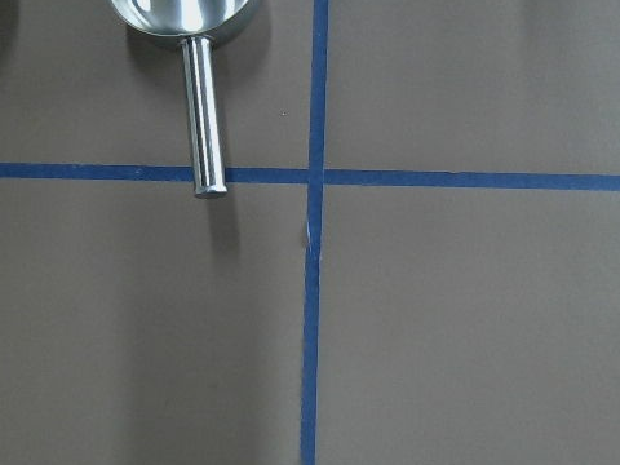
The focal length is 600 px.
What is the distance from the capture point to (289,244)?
394 mm

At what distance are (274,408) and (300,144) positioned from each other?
6.86 inches

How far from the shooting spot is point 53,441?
0.398m

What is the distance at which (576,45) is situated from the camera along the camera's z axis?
1.273ft

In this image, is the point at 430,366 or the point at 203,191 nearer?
the point at 203,191

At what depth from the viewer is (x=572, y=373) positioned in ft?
1.256

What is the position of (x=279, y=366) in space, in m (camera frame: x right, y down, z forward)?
(-0.020, 0.087, 0.392)

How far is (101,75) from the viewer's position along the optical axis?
15.87 inches

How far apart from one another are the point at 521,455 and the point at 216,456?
7.73 inches

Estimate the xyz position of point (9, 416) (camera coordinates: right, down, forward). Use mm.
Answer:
(-198, 121, 400)

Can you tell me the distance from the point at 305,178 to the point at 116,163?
0.416 feet

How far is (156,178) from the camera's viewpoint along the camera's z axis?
400 millimetres

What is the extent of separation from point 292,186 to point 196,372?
13.7 cm

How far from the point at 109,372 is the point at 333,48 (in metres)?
0.261

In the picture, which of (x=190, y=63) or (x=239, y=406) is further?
(x=239, y=406)

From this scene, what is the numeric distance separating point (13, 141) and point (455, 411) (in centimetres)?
34.3

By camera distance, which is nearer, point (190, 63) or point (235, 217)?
point (190, 63)

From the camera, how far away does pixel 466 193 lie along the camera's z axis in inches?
15.33

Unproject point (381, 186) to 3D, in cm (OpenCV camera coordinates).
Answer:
(4.7, -3.0, 39.2)

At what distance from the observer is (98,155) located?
40.2 centimetres

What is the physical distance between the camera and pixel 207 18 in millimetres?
379
